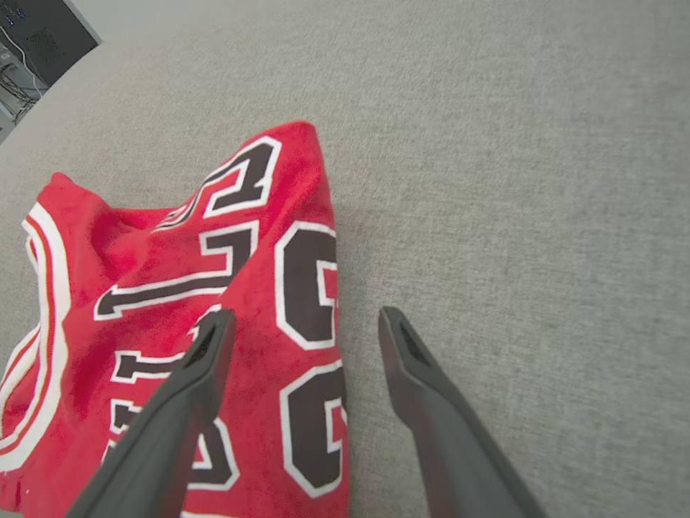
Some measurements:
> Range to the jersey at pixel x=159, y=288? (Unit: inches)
5
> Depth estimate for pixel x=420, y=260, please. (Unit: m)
0.15
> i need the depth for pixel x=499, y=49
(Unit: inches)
8
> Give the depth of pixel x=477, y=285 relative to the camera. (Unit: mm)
137
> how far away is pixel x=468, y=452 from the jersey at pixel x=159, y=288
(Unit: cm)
11
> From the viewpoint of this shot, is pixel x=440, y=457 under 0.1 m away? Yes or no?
Yes.
